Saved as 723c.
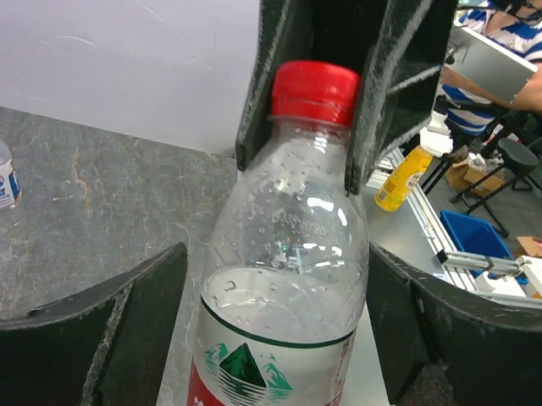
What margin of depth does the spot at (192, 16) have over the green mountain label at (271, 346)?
54.4 cm
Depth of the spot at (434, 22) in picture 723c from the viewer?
13.5 cm
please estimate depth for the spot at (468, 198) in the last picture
286.0 cm
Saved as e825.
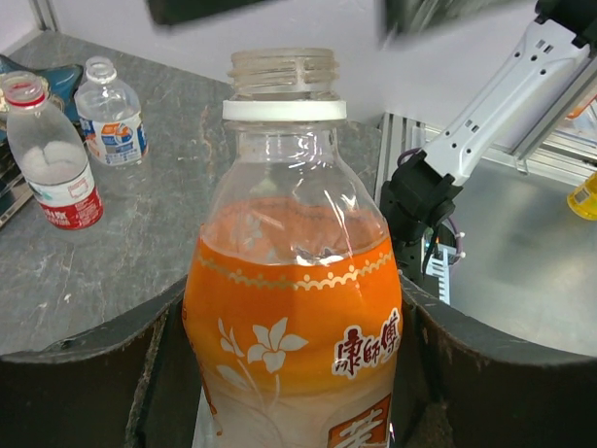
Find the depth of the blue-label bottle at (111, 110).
44.0 cm
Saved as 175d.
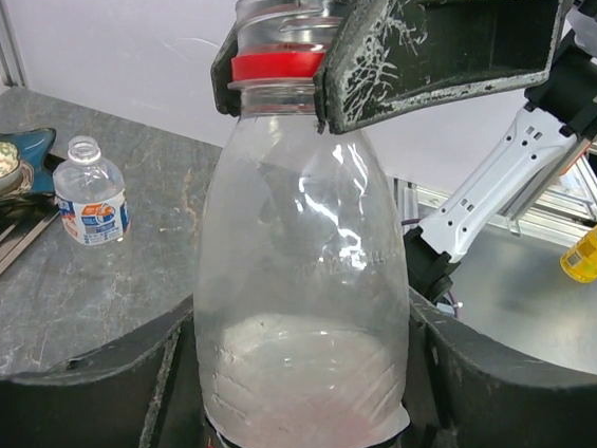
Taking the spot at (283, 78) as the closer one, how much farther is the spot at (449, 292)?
56.6 cm
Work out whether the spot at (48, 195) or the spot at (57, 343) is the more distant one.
the spot at (48, 195)
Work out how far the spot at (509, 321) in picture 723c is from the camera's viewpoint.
6.0 cm
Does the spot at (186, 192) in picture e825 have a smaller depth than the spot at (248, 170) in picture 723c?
no
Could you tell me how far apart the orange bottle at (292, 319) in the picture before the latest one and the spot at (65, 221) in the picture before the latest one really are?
45.1 cm
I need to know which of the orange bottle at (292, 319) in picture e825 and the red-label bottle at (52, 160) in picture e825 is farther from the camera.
the red-label bottle
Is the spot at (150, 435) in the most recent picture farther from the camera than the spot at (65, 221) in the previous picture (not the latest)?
no
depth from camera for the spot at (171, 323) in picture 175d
10.1 cm
